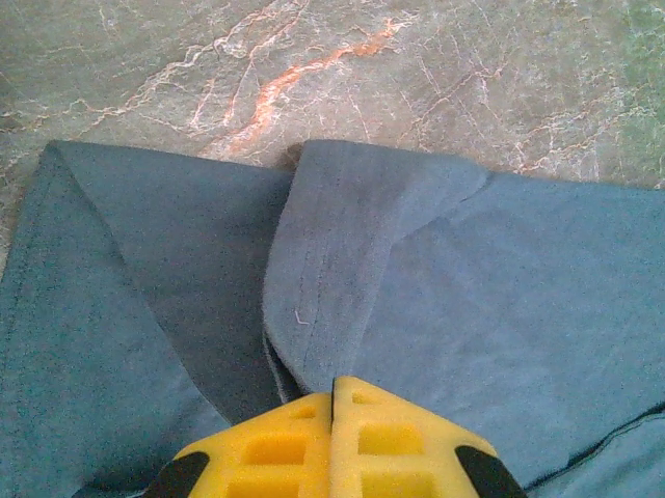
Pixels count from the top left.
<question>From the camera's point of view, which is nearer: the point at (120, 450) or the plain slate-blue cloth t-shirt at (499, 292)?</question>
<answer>The point at (120, 450).</answer>
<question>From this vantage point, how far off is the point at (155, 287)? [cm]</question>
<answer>17.8 centimeters.</answer>
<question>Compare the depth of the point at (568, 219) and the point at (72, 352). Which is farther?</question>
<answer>The point at (568, 219).</answer>
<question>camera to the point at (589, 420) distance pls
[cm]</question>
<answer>30.6 centimeters.</answer>
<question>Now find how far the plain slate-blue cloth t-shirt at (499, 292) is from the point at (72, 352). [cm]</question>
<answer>23.0 centimeters.</answer>
